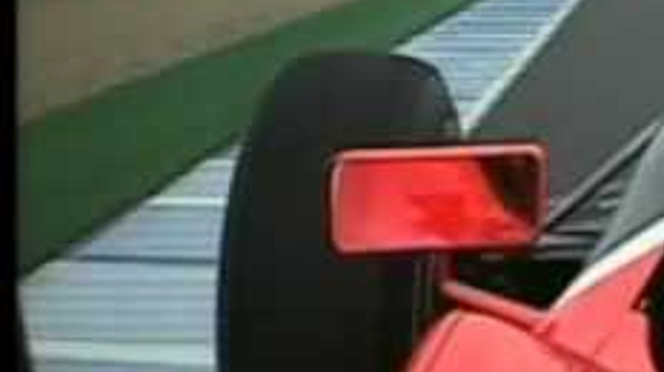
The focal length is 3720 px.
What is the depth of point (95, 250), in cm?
269.1
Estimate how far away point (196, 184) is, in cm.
289.9
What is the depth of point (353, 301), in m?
2.828
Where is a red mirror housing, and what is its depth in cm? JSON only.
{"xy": [439, 198], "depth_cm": 259.6}
